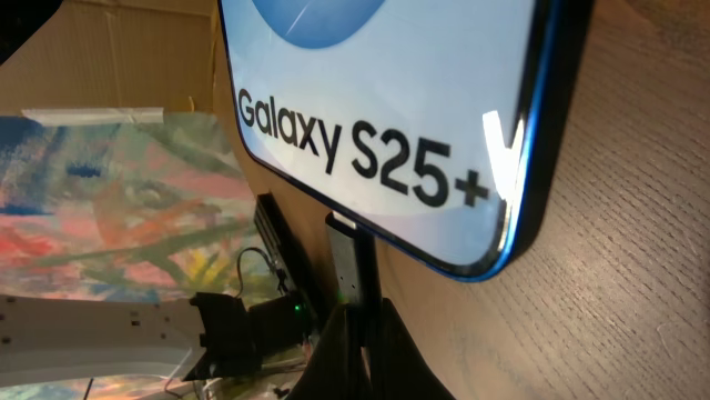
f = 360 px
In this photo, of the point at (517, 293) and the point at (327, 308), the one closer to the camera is the point at (517, 293).
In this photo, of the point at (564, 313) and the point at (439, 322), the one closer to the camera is the point at (564, 313).
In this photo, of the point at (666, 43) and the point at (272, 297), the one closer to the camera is the point at (666, 43).
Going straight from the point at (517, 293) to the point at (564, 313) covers 0.029 m.
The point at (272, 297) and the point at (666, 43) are 0.496 m apart.
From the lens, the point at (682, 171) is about 0.152 m away.
